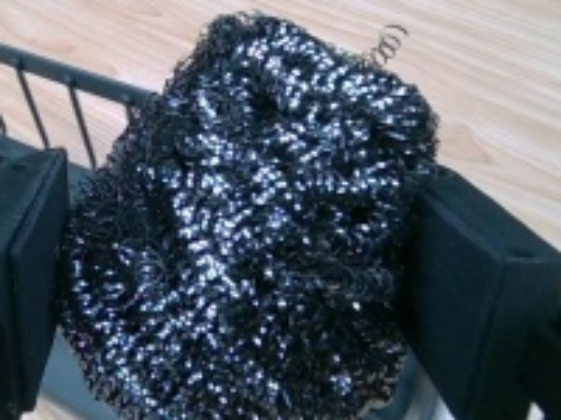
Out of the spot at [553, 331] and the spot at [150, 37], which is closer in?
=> The spot at [553, 331].
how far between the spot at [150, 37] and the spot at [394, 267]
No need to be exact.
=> 13 inches.
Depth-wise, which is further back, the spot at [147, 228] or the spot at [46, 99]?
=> The spot at [46, 99].
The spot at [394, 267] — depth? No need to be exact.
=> 4 inches.
